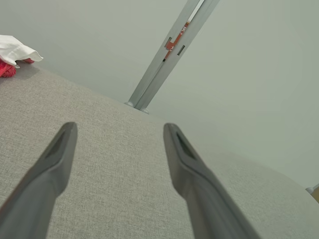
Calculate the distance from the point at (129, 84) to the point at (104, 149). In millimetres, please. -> They're about 484 millimetres apart.
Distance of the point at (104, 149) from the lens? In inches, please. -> Maybe 12.1 inches.
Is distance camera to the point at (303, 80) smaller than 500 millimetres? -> Nope
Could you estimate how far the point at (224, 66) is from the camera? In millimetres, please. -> Around 782 millimetres.
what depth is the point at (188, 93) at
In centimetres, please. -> About 81.8 centimetres from the camera.
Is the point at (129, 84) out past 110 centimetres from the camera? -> Nope
